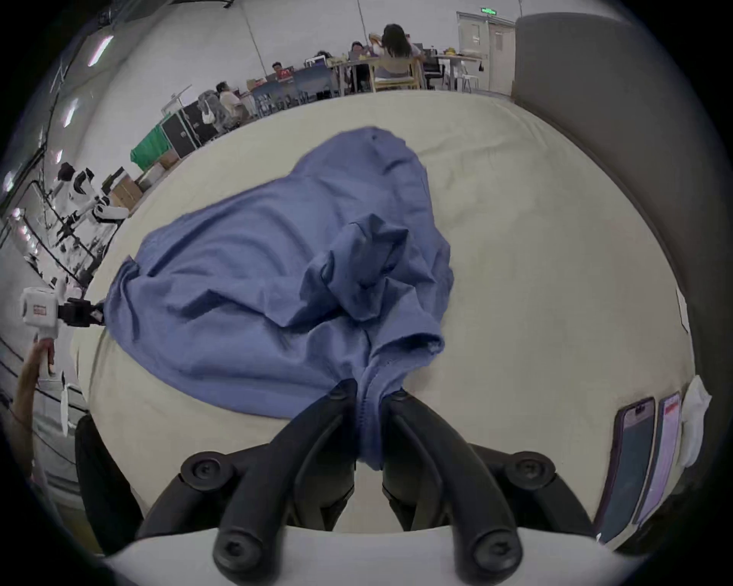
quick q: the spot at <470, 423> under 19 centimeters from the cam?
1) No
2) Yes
2) Yes
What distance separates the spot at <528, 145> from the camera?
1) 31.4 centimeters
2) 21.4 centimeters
1) 31.4 centimeters
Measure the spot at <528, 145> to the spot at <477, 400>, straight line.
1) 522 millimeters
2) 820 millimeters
1) 522 millimeters
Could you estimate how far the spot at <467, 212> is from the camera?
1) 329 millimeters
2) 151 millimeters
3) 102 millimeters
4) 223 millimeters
4) 223 millimeters
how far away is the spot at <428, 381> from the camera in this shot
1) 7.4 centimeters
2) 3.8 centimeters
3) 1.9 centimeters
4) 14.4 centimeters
4) 14.4 centimeters
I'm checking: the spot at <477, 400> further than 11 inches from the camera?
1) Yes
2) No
2) No
